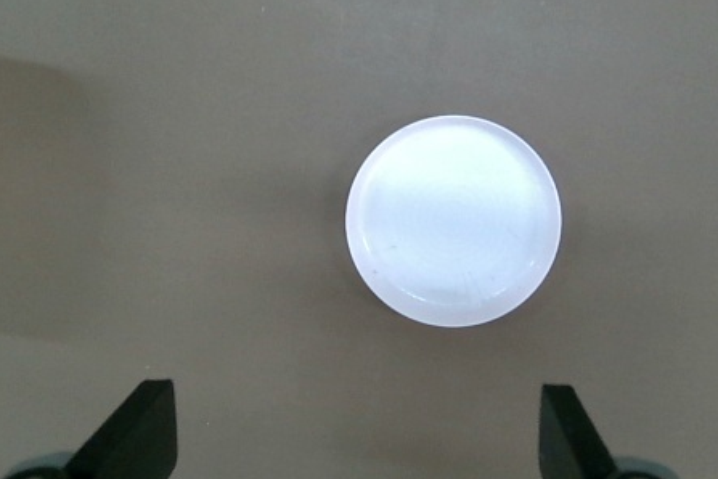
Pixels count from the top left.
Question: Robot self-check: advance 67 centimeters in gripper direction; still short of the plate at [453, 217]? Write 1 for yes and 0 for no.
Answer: 0

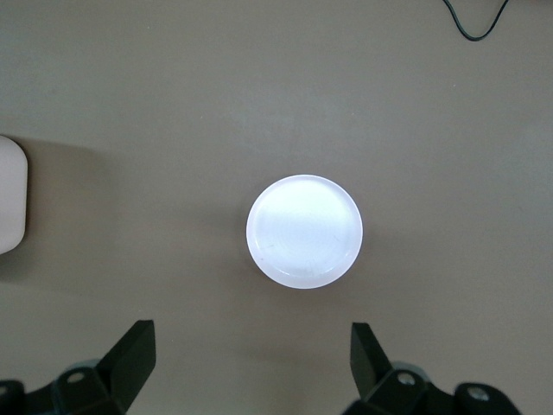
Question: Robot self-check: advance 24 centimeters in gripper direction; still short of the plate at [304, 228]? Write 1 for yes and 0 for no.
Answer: 1

